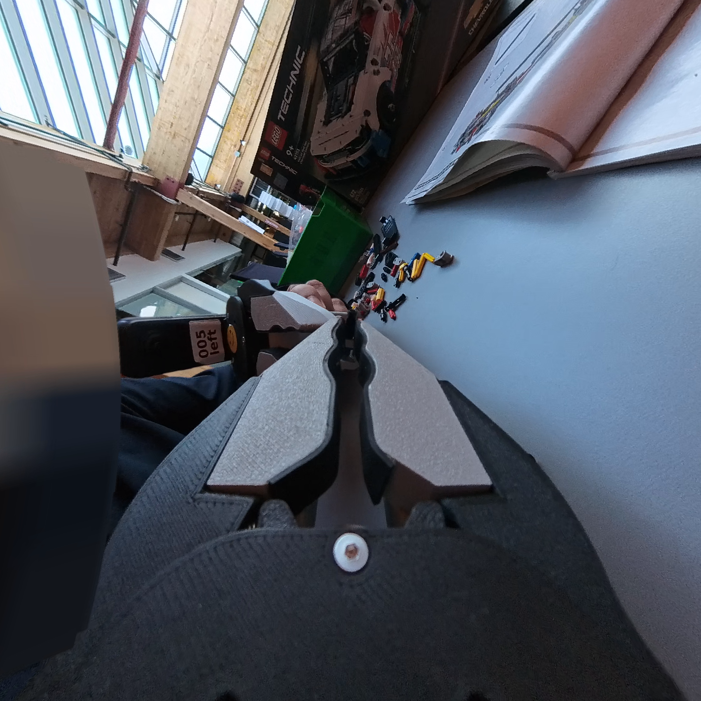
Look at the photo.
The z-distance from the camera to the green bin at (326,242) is 19 inches.
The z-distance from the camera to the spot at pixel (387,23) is 18 inches.
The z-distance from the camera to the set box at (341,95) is 21 inches.
